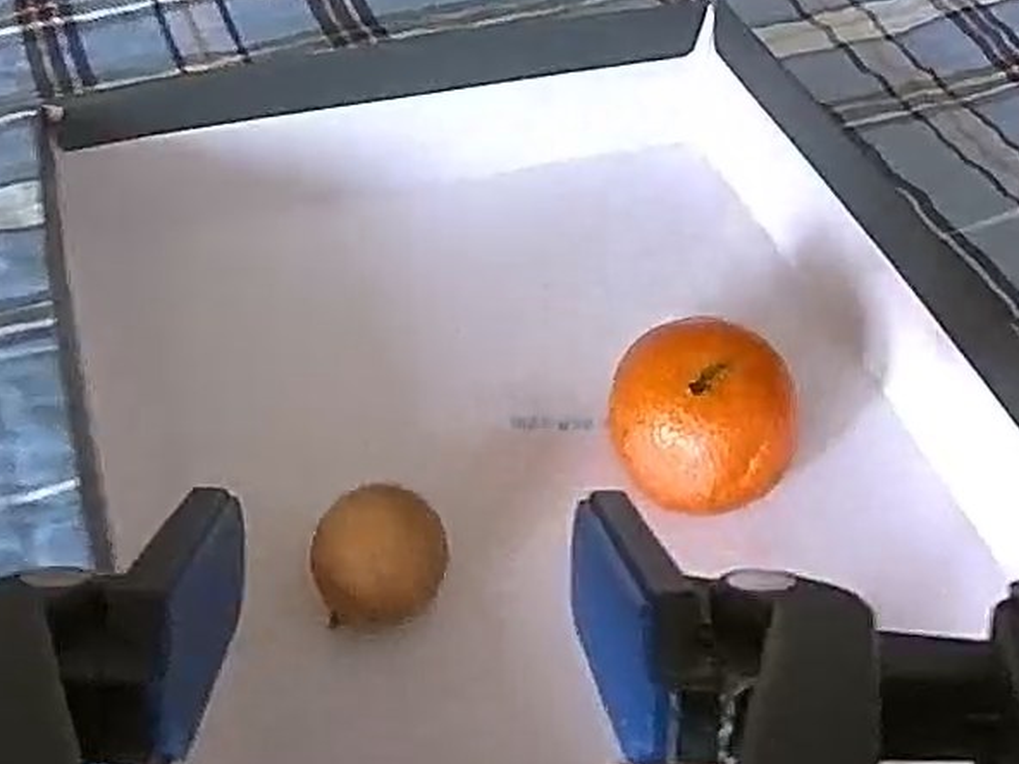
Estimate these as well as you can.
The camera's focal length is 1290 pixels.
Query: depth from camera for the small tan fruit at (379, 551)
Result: 0.213 metres
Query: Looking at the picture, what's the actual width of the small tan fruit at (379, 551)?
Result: 0.024 metres
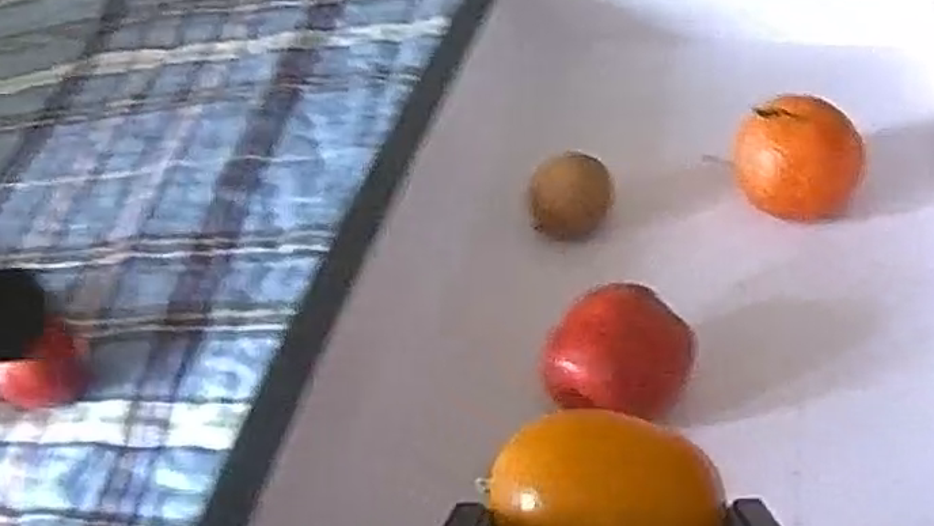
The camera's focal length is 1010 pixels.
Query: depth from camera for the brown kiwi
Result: 0.289 metres
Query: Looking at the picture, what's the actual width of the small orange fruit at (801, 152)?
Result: 0.038 metres
